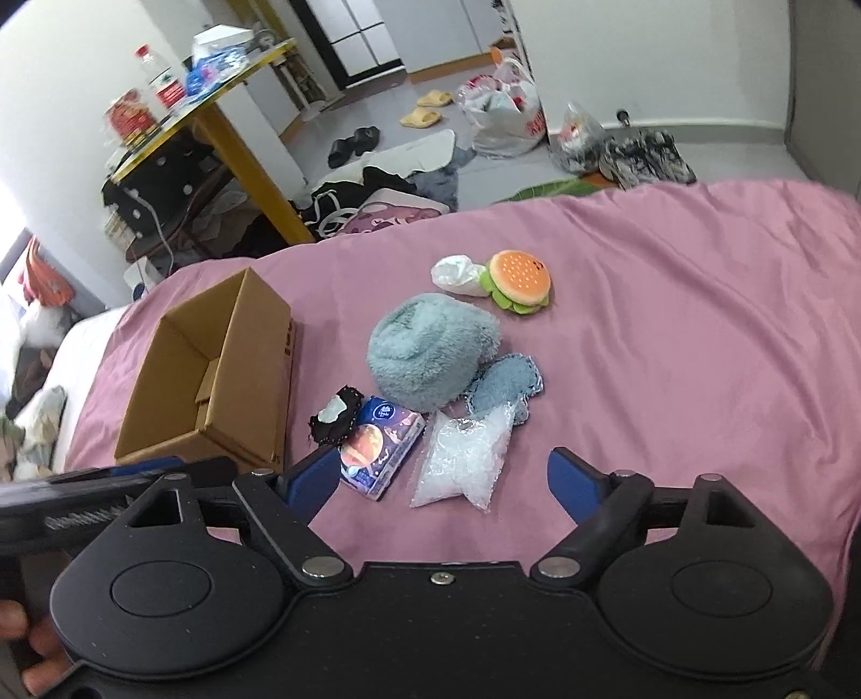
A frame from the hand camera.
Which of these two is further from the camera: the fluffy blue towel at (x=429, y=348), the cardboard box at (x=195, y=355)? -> The cardboard box.
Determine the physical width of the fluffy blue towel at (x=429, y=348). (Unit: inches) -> Approximately 3.2 inches.
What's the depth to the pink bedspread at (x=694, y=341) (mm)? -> Approximately 255 millimetres.
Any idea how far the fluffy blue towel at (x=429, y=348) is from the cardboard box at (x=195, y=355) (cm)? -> Approximately 35.4 centimetres.
